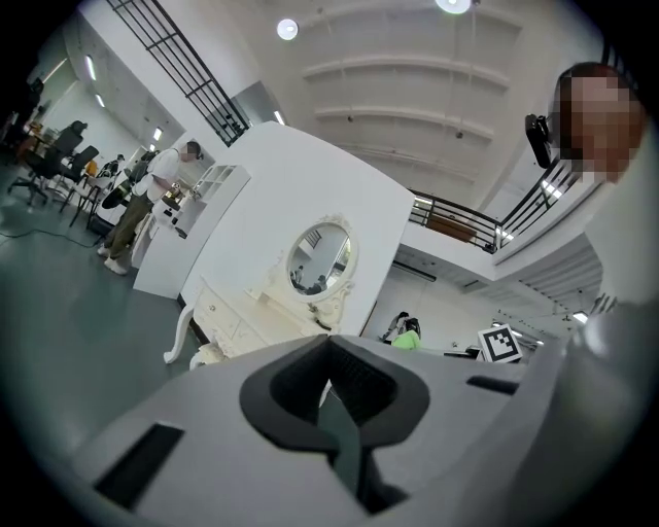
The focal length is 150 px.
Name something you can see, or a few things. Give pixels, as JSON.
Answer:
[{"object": "table", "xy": [246, 315]}]

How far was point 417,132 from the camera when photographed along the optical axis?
3327 mm

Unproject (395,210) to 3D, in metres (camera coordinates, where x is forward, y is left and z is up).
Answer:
(1.150, -0.532, 0.401)

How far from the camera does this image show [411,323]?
1958 mm

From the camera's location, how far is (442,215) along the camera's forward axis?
2.598m

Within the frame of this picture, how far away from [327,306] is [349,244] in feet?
1.553

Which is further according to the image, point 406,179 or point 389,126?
point 406,179

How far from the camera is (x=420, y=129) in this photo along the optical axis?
10.507 feet

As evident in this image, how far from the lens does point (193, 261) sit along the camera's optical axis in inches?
60.88

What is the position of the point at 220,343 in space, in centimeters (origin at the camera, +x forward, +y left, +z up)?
(59.6, 50.6, -38.8)

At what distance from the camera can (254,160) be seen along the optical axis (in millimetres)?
2102

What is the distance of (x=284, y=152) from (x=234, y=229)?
4.274ft

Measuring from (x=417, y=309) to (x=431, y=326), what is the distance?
1.676 feet

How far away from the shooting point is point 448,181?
3.904 meters

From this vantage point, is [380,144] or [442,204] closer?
[442,204]

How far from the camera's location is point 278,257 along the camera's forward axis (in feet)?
4.051

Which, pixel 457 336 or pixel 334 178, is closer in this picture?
pixel 334 178

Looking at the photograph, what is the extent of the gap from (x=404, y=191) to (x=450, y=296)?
10.298 ft
